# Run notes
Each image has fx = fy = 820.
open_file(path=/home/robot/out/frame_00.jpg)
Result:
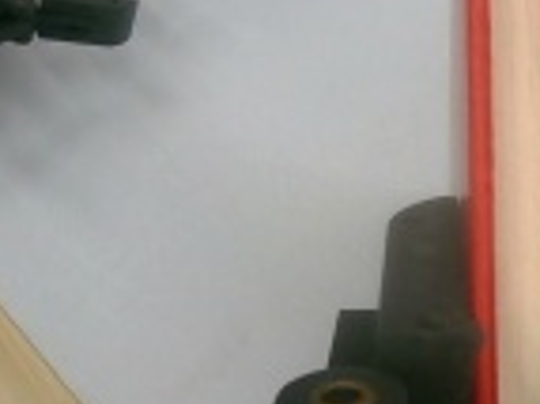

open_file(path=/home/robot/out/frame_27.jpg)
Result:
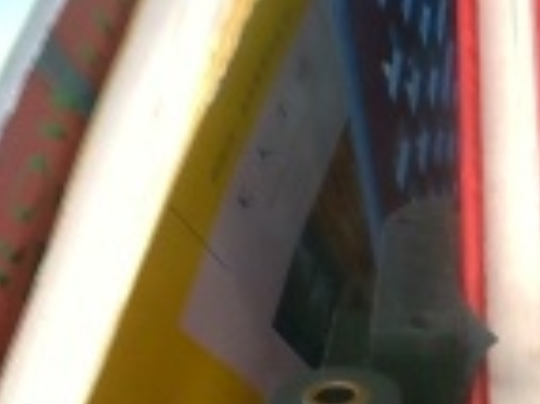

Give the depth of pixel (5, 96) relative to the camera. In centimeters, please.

About 14.7 cm.

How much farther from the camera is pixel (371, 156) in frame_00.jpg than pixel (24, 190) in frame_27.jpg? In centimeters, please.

22.1 cm.

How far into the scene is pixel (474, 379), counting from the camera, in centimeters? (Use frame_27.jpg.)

About 8.0 cm.

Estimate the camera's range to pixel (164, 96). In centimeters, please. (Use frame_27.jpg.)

About 16.2 cm.

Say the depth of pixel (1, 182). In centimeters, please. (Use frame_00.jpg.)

About 42.0 cm.

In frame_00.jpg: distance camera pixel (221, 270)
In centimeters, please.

About 37.4 cm.

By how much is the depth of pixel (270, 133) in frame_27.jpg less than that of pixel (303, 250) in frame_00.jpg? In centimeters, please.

18.0 cm.

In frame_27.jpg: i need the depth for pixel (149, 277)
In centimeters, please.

About 15.2 cm.

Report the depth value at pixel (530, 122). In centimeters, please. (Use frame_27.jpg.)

About 9.1 cm.

